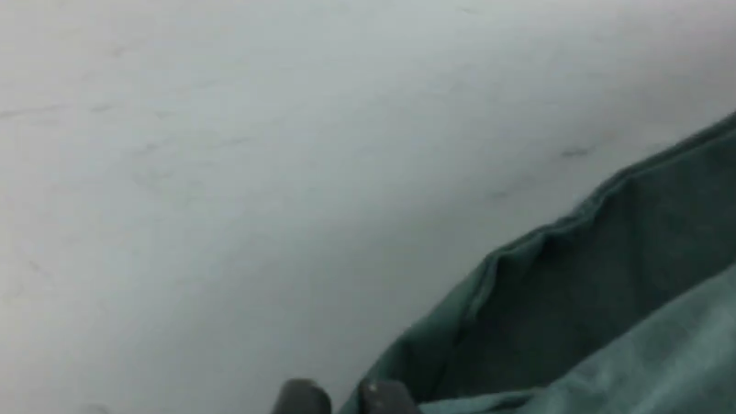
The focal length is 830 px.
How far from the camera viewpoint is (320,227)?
20.1cm

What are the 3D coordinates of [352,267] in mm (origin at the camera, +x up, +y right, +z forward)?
(-15, -4, 200)

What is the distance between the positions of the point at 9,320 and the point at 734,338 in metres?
0.162

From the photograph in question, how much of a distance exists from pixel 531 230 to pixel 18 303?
0.404 ft

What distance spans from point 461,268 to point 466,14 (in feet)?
0.211

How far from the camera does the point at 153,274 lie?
0.196 meters

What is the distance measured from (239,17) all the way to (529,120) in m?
0.077

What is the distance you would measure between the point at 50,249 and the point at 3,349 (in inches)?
1.01

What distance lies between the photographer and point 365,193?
0.203 m

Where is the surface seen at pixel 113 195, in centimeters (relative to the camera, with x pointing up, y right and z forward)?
(0.3, -6.1, 19.7)

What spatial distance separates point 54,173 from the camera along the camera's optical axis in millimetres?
196

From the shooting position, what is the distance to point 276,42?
0.206 m

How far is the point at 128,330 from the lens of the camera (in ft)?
0.635

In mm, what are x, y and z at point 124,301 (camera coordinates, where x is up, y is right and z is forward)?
(-22, -58, 194)

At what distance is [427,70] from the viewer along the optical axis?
0.688 ft

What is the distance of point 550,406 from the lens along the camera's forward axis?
0.556 ft

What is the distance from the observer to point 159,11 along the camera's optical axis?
204 millimetres

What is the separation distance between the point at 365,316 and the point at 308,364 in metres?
0.018
